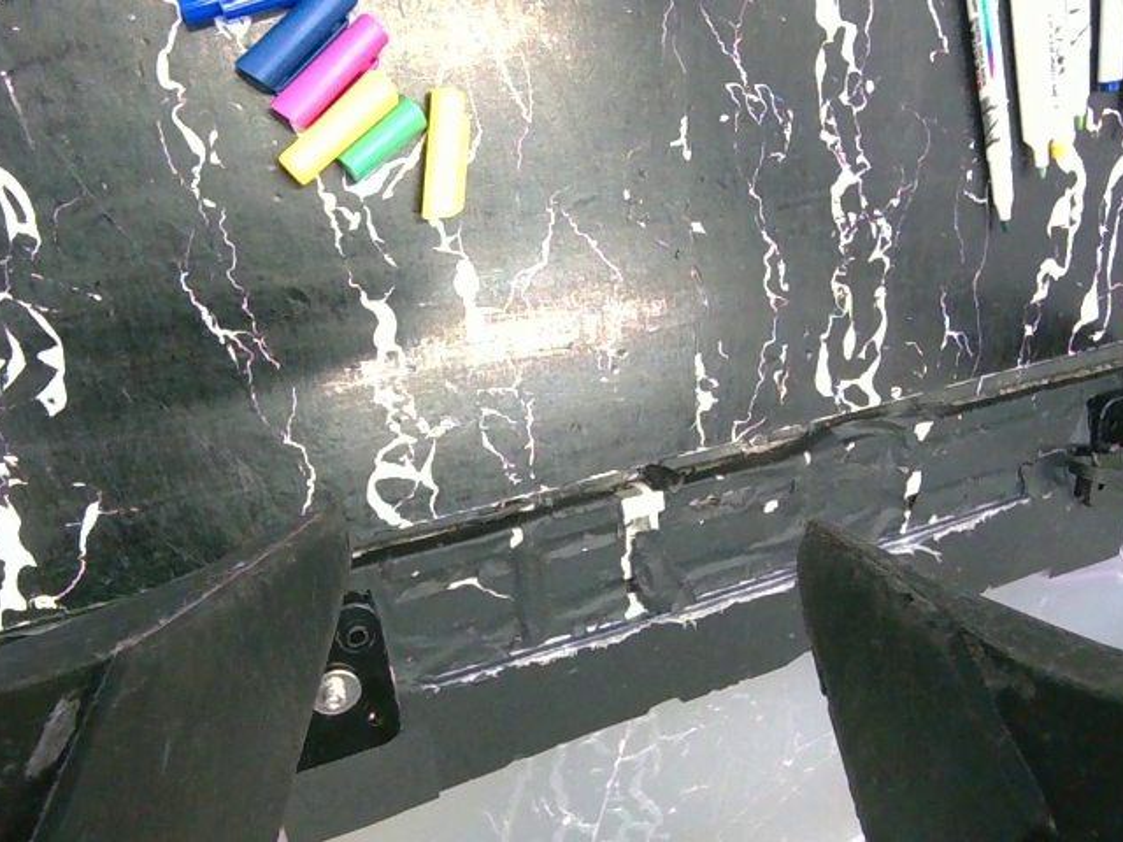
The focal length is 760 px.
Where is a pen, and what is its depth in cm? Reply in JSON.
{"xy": [999, 158], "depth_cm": 34.7}
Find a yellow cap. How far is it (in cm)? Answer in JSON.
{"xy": [367, 100], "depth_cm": 23.7}
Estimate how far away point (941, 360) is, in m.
0.38
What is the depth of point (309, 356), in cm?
26.5
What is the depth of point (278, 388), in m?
0.26
